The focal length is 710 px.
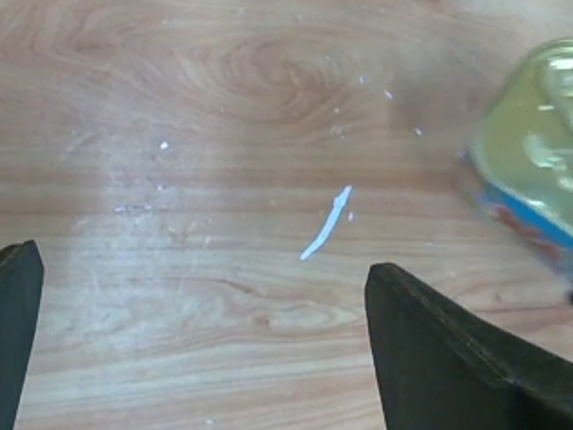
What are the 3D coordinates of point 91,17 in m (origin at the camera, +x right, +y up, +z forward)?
(-0.063, 0.063, 0.220)

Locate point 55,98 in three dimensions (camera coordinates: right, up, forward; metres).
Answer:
(-0.073, 0.037, 0.217)

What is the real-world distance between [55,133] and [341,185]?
112mm

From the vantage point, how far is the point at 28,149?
21.5 centimetres

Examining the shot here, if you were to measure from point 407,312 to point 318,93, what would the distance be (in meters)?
0.155

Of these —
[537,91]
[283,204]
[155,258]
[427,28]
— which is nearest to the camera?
[537,91]

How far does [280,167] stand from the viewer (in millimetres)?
262

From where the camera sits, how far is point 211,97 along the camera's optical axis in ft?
0.802

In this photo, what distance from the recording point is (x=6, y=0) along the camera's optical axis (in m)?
0.206

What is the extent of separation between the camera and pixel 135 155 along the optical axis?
233 millimetres

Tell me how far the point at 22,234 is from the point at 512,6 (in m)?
0.222

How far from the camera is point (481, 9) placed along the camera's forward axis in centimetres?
30.0

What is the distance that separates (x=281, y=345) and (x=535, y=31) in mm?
175

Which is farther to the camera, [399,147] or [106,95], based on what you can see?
[399,147]

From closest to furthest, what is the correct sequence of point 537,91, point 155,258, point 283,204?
point 537,91
point 155,258
point 283,204

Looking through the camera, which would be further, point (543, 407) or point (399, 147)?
point (399, 147)

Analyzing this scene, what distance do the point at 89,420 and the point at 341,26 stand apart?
16.8cm

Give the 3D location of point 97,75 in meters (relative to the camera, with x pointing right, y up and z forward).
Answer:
(-0.061, 0.045, 0.223)

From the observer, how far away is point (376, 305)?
0.471 feet

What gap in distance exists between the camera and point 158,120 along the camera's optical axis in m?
0.236

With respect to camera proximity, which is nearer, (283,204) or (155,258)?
(155,258)

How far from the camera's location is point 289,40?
0.844 ft
